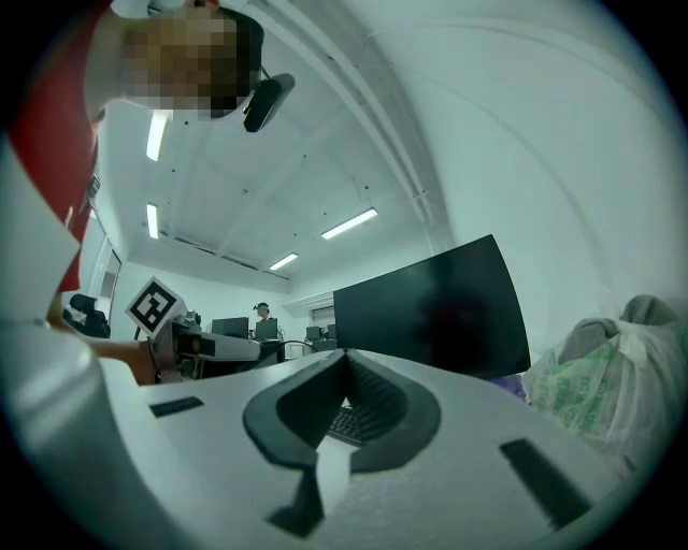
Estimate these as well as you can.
If I'm looking through this camera, how far away is the spot at pixel <461, 205>? [feet] Tell me briefly.
Estimated at 4.5 ft.
How far into the scene is the spot at pixel <217, 162>, counting from the camera? [feet] Answer in a sentence.
I'd estimate 6.2 ft.
Please determine how far apart the spot at pixel <367, 199> and the spot at pixel <461, 205> are. [feet] Tell me briefly.
roughly 6.7 ft
what depth is the spot at pixel <213, 197> at
[feet] Answer in a sentence.
I'd say 8.0 ft.
what is distance of the spot at pixel <366, 378> to the camera
[feet] Tell me briefly.
Estimated at 0.3 ft.
Depth reading at the spot at pixel <367, 199>? [feet] Answer in a sentence.
The depth is 10.2 ft.
Please report the distance between the lens and the spot at pixel <272, 327>. [feet] Tell me briefly.
4.8 ft or so.
